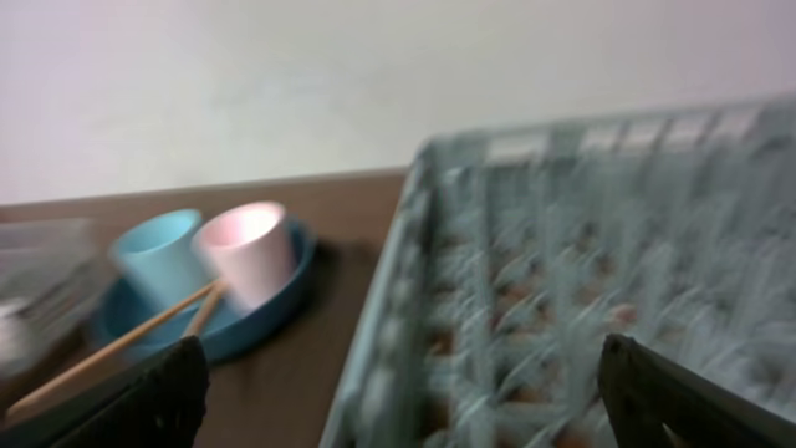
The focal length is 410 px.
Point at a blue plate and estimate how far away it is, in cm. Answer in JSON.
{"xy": [233, 331], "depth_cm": 31.3}
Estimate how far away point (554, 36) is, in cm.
50.2
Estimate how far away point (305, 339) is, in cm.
34.5
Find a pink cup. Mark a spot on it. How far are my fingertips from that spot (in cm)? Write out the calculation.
Where the fingertips would meet: pixel (393, 370), depth ≈ 9.5 cm
Pink cup: pixel (255, 254), depth ≈ 33.6 cm
Ahead = object depth - fingertip depth = 33.6 - 9.5 = 24.1 cm
Right of the fingertips ≈ -11.5 cm
Down from the fingertips ≈ -0.8 cm
Distance = sqrt(ahead^2 + right^2 + down^2) = sqrt(24.1^2 + (-11.5)^2 + (-0.8)^2) = 26.7 cm
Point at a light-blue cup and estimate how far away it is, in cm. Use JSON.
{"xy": [153, 256], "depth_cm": 35.1}
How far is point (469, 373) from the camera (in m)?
0.277
